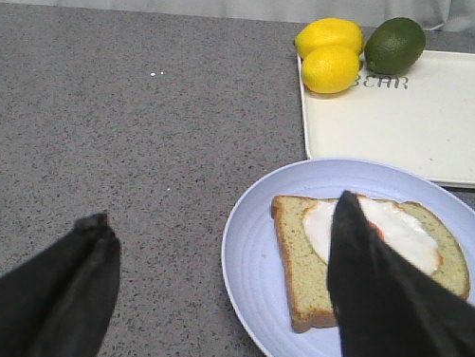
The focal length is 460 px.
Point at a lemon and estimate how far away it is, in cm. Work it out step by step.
Location: (329, 30)
Opposite edges: (294, 39), (363, 35)
Span in the image = sqrt((363 - 294)**2 + (39 - 35)**2) = 69 px
Actual span ~ 8.5 cm
Depth = focal length * actual span / span in the image = 460 * 8.5 / 69 = 56.7 cm
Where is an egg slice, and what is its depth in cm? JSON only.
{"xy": [402, 232], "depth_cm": 36.8}
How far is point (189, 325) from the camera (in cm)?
33.6
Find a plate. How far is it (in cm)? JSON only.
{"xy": [307, 356], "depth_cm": 31.6}
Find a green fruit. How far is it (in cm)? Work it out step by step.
Location: (396, 45)
Opposite edges: (376, 29), (411, 65)
Span in the image = sqrt((411 - 376)**2 + (65 - 29)**2) = 50 px
Actual span ~ 6.3 cm
Depth = focal length * actual span / span in the image = 460 * 6.3 / 50 = 58.0 cm
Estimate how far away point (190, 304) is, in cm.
34.9
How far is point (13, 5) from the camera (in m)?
0.728
